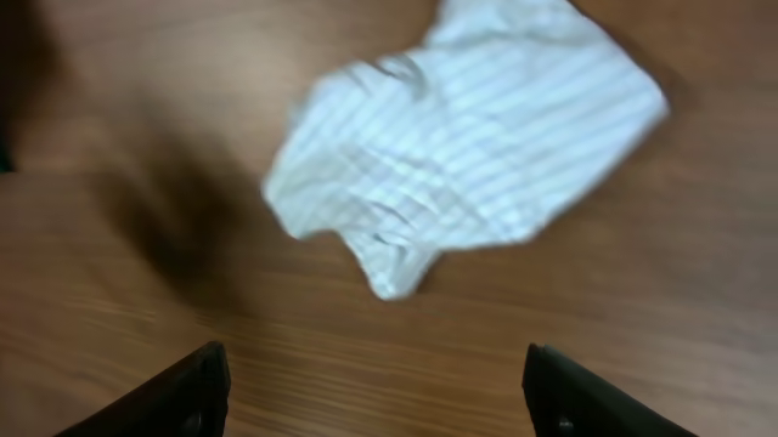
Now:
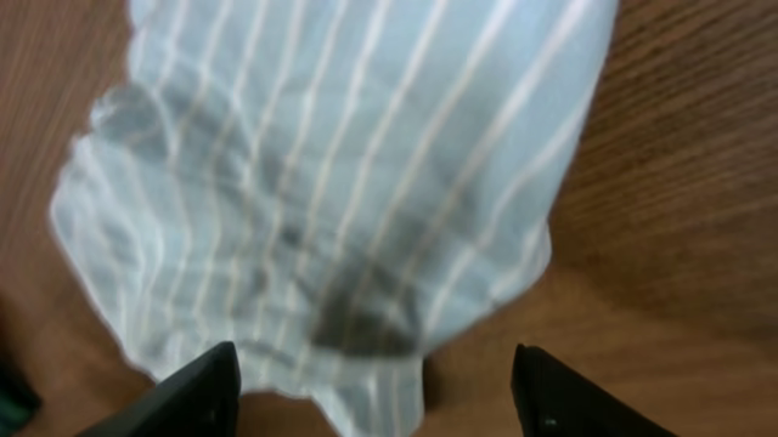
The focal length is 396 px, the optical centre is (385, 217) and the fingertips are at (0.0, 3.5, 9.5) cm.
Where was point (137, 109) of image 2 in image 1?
[413, 77]
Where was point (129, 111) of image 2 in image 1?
[411, 76]
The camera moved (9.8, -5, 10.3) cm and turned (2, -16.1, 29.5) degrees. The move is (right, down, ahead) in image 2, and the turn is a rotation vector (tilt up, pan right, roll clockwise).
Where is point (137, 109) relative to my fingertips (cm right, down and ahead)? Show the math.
In image 1: (413, 77)
Lens distortion: small
With the camera's turn undone = (413, 77) rotated by (-2, 16.1, -29.5) degrees = (451, 63)
Parallax in x = 451 - 137 = 314 px
Pixels from centre = 451 - 385 = 66 px
Depth = (focal length * move right - pixels from centre * move ahead) / parallax = (396 * 9.8 - 66 * 10.3) / 314 = (3880.8 - 679.8) / 314 = 3201 / 314 = 10.2 cm
Right of the camera = (x - centre x) * depth / focal length = (137 - 385) * 10.2 / 396 = -6.4 cm
Down from the camera = (y - centre y) * depth / focal length = (109 - 217) * 10.2 / 396 = -2.8 cm
Offset = (right, down, depth) - fingertips = (-6.4, -2.8, 10.2) - (0.0, 3.5, 9.5) = (-6.4, -6.3, 0.7) cm
Between the fingers? no
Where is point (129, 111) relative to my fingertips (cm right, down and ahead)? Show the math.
In image 1: (411, 76)
Lens distortion: small
With the camera's turn undone = (411, 76) rotated by (-2, 16.1, -29.5) degrees = (448, 64)
Parallax in x = 448 - 129 = 319 px
Pixels from centre = 448 - 385 = 63 px
Depth = (focal length * move right - pixels from centre * move ahead) / parallax = (396 * 9.8 - 63 * 10.3) / 319 = (3880.8 - 648.9) / 319 = 3231.9 / 319 = 10.1 cm
Right of the camera = (x - centre x) * depth / focal length = (129 - 385) * 10.1 / 396 = -6.5 cm
Down from the camera = (y - centre y) * depth / focal length = (111 - 217) * 10.1 / 396 = -2.7 cm
Offset = (right, down, depth) - fingertips = (-6.5, -2.7, 10.1) - (0.0, 3.5, 9.5) = (-6.5, -6.2, 0.6) cm
Between the fingers? no
